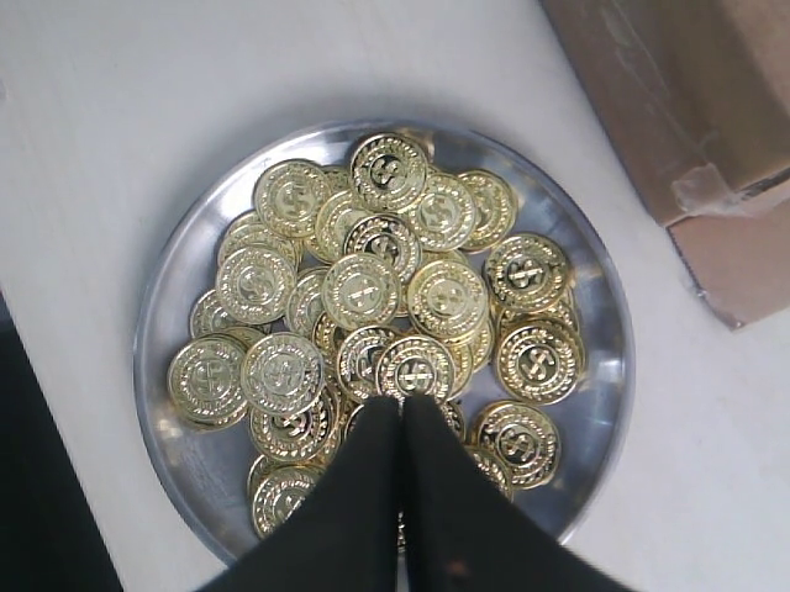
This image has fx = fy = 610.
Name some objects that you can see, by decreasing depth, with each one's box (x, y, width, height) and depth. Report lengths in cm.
- gold coin: [253, 159, 78, 79]; 26.2 cm
- gold coin: [458, 170, 59, 83]; 26.1 cm
- gold coin: [351, 133, 76, 79]; 26.1 cm
- gold coin: [404, 174, 72, 78]; 26.1 cm
- gold coin: [216, 247, 80, 79]; 26.0 cm
- gold coin: [343, 215, 78, 70]; 26.0 cm
- gold coin: [285, 266, 43, 72]; 25.8 cm
- gold coin: [484, 233, 85, 80]; 25.7 cm
- gold coin: [322, 253, 79, 78]; 25.7 cm
- gold coin: [407, 260, 81, 83]; 25.6 cm
- gold coin: [494, 319, 89, 86]; 25.2 cm
- gold coin: [336, 326, 64, 77]; 25.2 cm
- gold coin: [167, 334, 80, 92]; 25.1 cm
- gold coin: [241, 333, 84, 84]; 25.1 cm
- gold coin: [375, 335, 80, 68]; 25.0 cm
- gold coin: [474, 402, 86, 86]; 25.0 cm
- round metal plate: [133, 120, 501, 442]; 24.9 cm
- gold coin: [252, 465, 70, 73]; 24.6 cm
- brown cardboard box: [542, 0, 248, 327]; 19.4 cm

